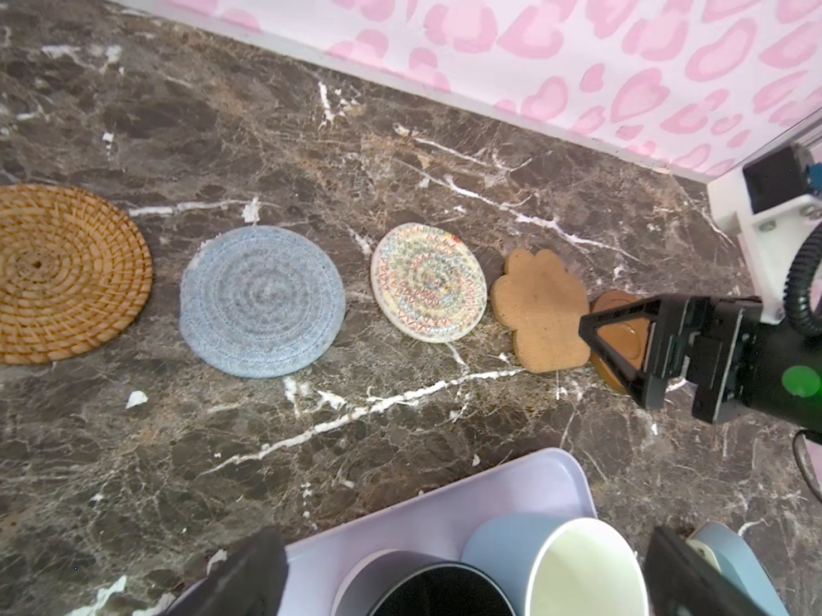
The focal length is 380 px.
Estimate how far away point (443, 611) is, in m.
0.24
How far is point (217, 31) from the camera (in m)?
0.32
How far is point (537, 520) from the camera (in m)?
0.23
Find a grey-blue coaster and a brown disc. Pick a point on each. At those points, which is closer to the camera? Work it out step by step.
Grey-blue coaster: pixel (262, 298), depth ≈ 26.6 cm
Brown disc: pixel (47, 263), depth ≈ 22.2 cm
Depths: 22.2 < 26.6
Closer: brown disc
